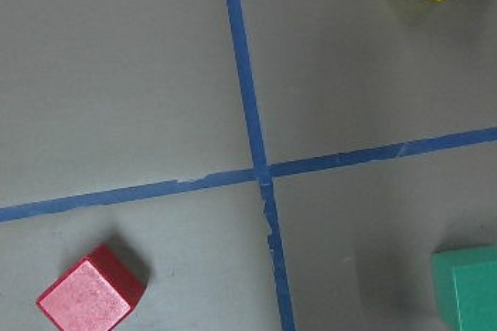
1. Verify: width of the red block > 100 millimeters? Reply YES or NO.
NO.
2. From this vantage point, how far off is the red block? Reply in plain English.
It's about 440 millimeters away.
